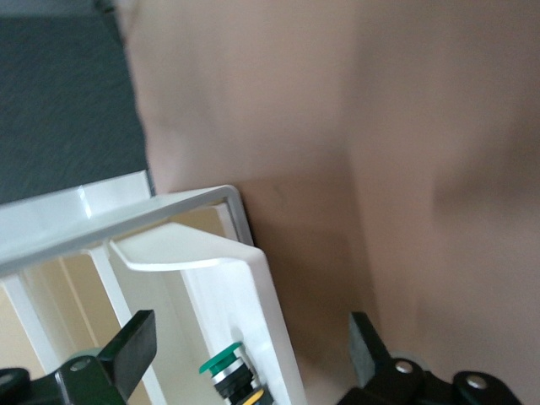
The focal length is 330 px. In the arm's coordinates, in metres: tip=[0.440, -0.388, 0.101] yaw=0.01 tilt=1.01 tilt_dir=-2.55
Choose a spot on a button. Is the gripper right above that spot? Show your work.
Button: pixel (225, 365)
Going straight down, the gripper lands at: (381, 246)
Gap right in the picture ≈ -0.084 m
Gap up in the picture ≈ -0.156 m
Picture right, in the arm's axes = (cos(yaw), sin(yaw)) = (cos(0.01), sin(0.01)) = (1.000, 0.010)
Picture up, in the arm's axes = (-sin(yaw), cos(yaw)) = (-0.010, 1.000)
Move = gap right × picture right + gap up × picture up = -0.084 × (1.000, 0.010) + (-0.156) × (-0.010, 1.000) = (-0.082, -0.157) m
New position = tip + move = (0.440, -0.388) + (-0.082, -0.157) = (0.358, -0.545) m
Distance to move = √((-0.082)² + (-0.157)²) = 0.177 m
Lined up (within 0.02 m)? 0.177 ≥ 0.02, so no
